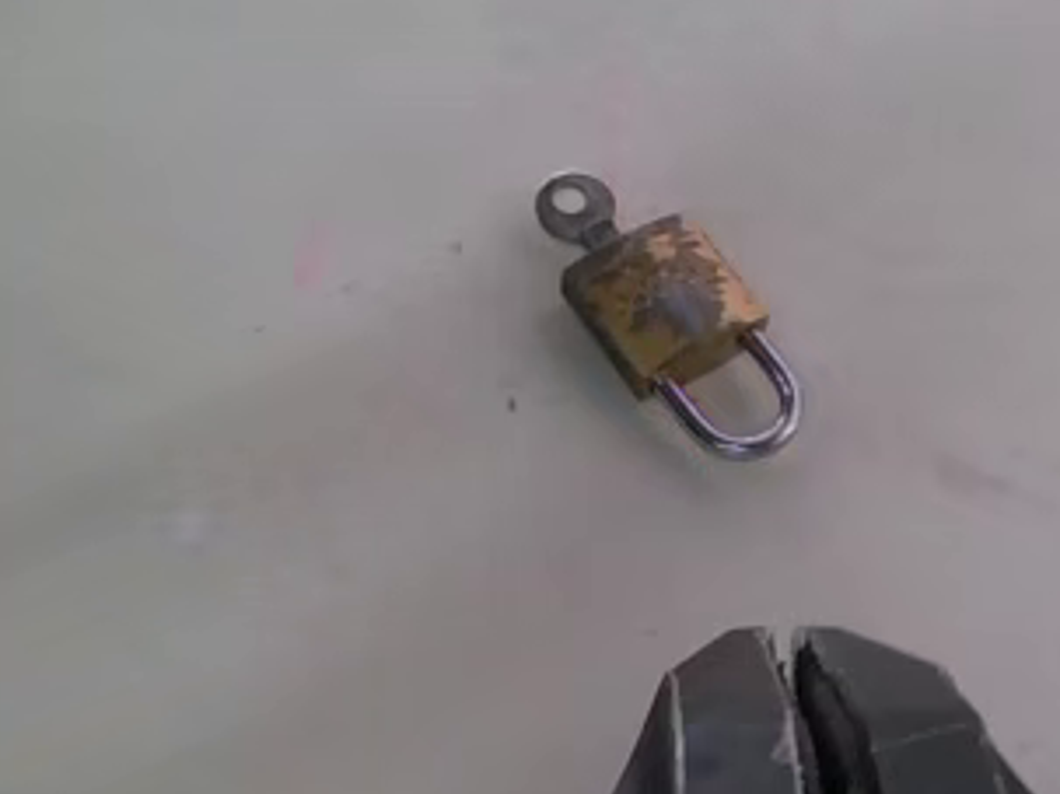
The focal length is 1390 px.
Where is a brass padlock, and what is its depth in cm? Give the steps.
Position in the image: (659, 295)
Edges: (610, 357), (725, 265)
Size in the image = √((725 - 610)² + (357 - 265)²) = 147 px
Real size ≈ 2.2 cm
Depth = focal length × real size / size in the image = 1390 × 2.2 / 147 = 20.8 cm
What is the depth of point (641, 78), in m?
0.223
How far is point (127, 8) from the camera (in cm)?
21.7
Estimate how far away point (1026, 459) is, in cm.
20.5
